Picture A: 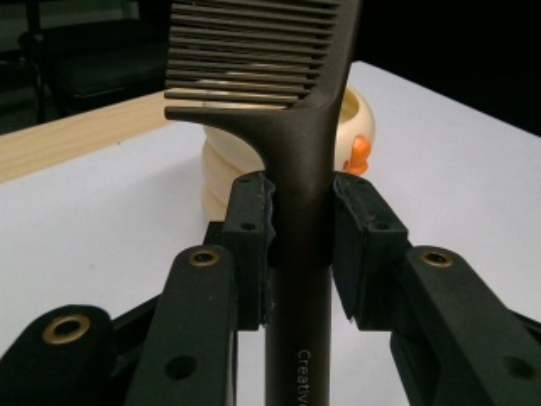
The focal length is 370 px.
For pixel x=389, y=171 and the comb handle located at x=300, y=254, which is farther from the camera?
pixel x=389, y=171

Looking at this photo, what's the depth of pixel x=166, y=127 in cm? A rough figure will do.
around 35 cm

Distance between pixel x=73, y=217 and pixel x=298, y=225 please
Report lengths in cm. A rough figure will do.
around 21 cm

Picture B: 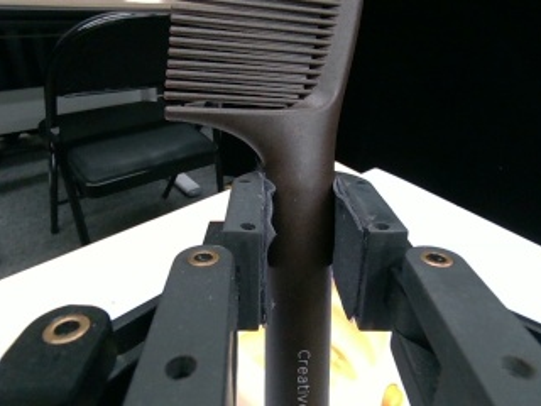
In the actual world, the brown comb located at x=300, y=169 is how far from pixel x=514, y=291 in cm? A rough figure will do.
around 36 cm

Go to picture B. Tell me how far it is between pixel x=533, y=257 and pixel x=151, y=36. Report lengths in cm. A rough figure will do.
around 76 cm

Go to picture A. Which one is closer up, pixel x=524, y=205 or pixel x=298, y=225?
pixel x=298, y=225

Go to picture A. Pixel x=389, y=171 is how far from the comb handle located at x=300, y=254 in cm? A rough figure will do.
around 27 cm

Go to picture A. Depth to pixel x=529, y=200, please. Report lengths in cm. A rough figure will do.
around 34 cm

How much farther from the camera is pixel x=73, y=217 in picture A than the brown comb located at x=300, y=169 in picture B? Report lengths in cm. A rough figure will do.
15 cm

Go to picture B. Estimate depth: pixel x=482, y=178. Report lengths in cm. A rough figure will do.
around 87 cm

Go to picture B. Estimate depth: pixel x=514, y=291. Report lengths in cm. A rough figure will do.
around 35 cm

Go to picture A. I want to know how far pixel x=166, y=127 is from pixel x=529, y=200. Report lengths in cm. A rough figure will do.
around 35 cm

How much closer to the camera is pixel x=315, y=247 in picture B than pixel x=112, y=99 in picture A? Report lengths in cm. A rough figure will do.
80 cm

